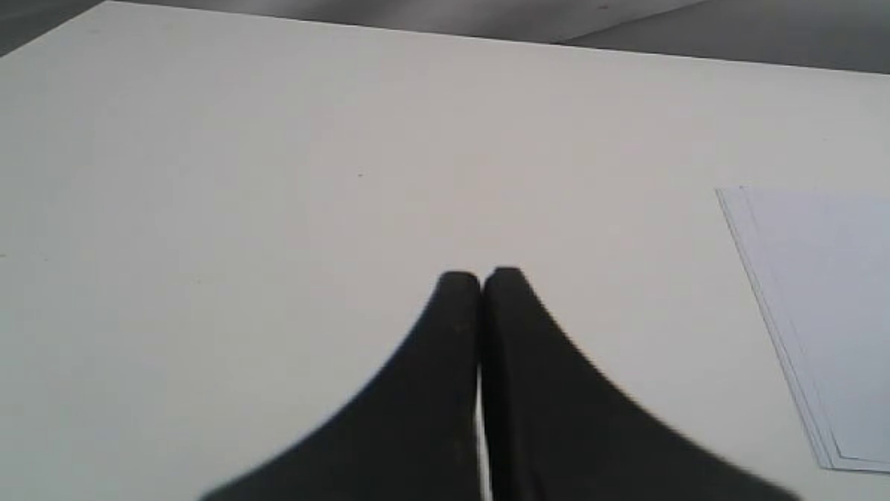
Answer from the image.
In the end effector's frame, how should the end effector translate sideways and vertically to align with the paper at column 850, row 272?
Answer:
right: 0.213m, down: 0.139m
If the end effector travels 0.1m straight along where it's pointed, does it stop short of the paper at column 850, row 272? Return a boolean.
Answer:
true
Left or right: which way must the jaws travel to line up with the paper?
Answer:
right
